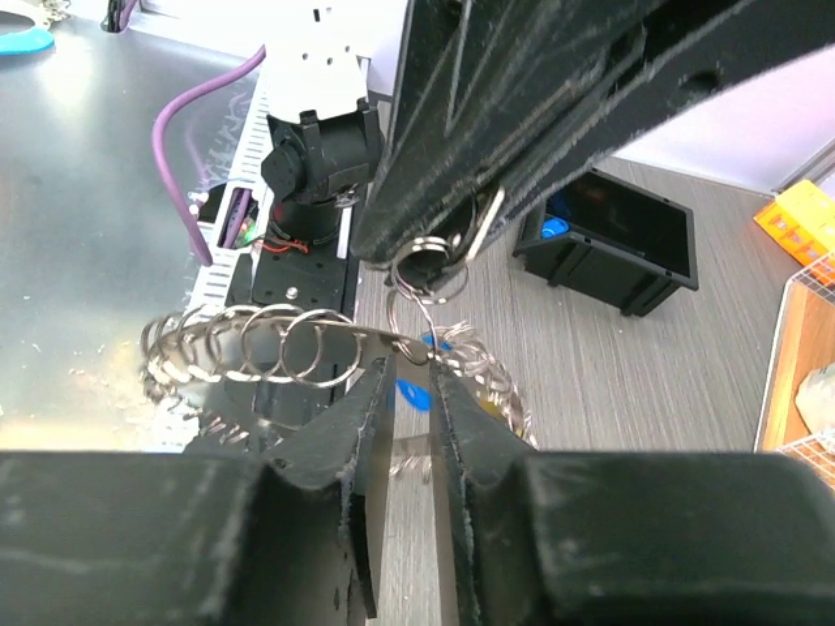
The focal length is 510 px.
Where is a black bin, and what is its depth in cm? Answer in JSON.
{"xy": [602, 248], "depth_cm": 49.1}
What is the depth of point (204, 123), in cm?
54.5
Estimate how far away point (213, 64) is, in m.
0.597
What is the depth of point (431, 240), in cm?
12.0
